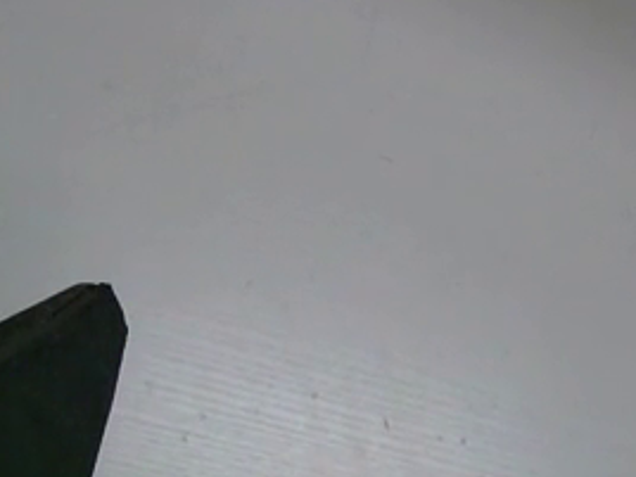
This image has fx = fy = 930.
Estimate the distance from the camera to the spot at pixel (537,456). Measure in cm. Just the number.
47.3

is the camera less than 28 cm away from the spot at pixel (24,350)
yes

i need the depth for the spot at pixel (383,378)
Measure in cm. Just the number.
45.2

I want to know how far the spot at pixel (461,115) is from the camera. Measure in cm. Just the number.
54.9

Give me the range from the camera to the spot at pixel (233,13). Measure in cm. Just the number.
50.3

